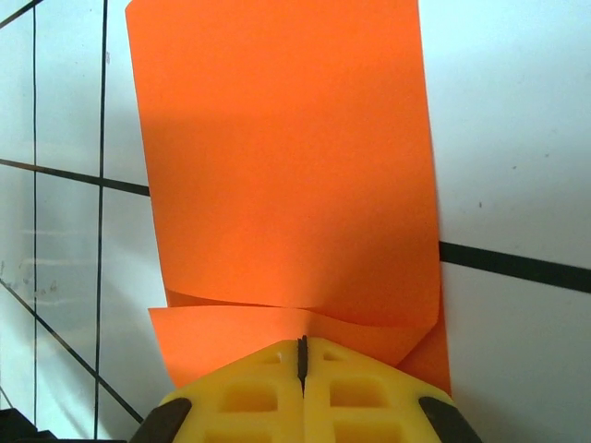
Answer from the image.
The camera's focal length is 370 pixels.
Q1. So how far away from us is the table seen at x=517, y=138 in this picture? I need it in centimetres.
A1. approximately 6.4 cm

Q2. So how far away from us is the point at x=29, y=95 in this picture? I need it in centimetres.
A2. approximately 23.5 cm

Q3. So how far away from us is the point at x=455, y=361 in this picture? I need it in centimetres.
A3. approximately 7.3 cm

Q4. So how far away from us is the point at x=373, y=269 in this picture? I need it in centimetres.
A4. approximately 8.3 cm

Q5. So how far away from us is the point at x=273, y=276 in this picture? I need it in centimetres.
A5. approximately 10.4 cm

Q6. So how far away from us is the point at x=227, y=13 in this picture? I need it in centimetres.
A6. approximately 10.8 cm

